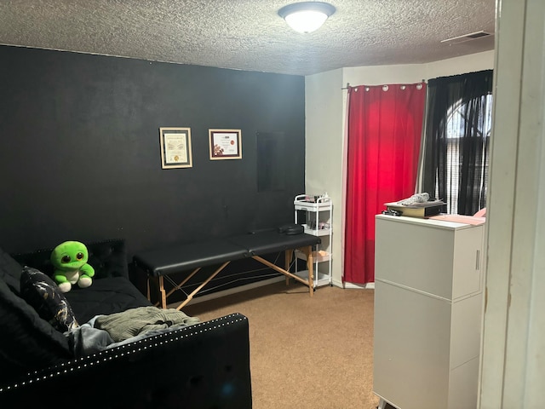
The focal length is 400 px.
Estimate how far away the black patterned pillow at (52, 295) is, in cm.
196.4
